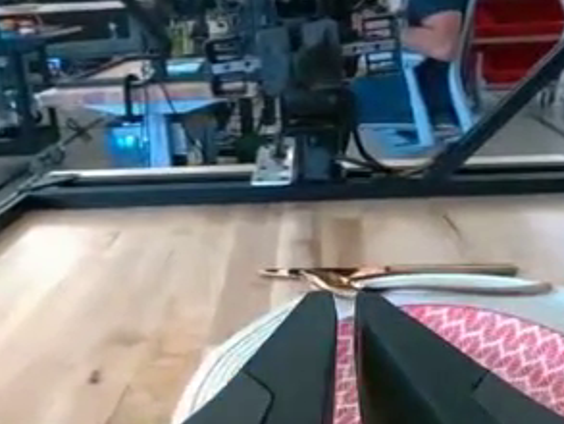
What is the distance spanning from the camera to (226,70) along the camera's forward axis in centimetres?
60.6

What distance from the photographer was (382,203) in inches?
28.89

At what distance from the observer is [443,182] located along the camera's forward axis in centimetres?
75.4

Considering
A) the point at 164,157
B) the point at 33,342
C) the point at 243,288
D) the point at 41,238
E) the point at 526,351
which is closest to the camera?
the point at 526,351

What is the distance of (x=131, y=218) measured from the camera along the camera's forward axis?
733 millimetres

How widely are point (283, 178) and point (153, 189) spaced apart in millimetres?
163

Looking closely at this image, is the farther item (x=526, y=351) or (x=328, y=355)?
(x=526, y=351)

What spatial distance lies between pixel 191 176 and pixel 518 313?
0.488 m

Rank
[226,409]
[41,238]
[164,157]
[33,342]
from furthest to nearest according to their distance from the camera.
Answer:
1. [164,157]
2. [41,238]
3. [33,342]
4. [226,409]

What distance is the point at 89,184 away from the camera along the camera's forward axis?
82.7 cm

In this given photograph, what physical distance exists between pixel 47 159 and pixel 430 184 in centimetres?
340.7

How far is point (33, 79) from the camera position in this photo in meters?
3.767

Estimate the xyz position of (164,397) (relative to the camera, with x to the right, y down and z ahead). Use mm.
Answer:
(-75, 119, 399)

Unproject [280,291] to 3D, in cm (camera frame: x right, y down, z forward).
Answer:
(-0.1, 6.7, 52.8)

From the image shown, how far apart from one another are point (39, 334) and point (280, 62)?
0.302 m

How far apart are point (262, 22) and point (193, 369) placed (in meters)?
0.334

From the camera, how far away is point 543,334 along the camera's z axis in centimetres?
40.5

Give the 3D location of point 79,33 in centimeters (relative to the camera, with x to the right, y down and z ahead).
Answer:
(-126.2, -111.3, 391.3)

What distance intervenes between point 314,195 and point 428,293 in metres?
0.285

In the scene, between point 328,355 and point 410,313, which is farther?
point 410,313

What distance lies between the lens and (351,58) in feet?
1.937

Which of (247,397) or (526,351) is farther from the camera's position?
(526,351)

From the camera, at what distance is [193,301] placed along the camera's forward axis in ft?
1.714
